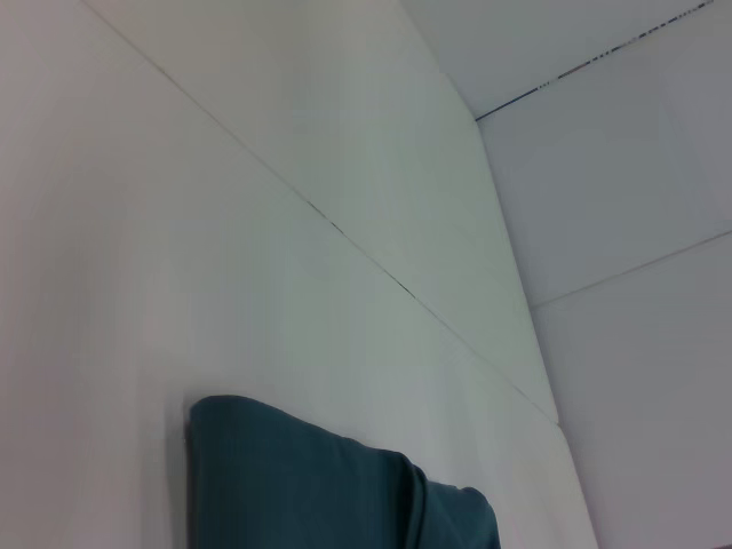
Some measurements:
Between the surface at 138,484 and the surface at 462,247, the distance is 606 millimeters.
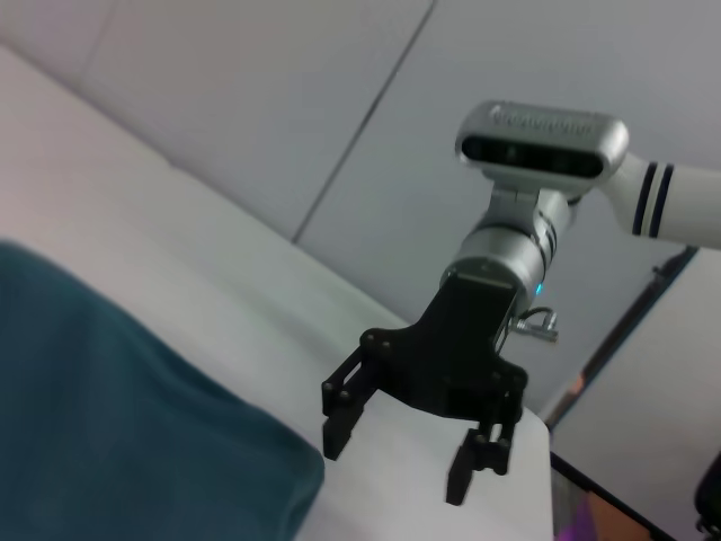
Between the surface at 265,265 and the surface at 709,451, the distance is 1883 millimeters.
